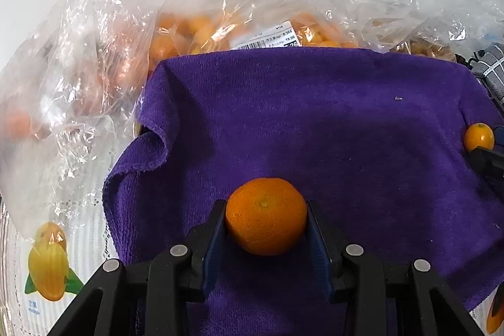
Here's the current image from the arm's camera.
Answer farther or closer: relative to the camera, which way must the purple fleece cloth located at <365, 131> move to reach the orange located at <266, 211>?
closer
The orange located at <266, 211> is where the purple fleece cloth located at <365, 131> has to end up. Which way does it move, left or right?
left
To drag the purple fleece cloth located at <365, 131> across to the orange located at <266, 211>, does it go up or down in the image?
down
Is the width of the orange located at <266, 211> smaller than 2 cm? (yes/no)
no
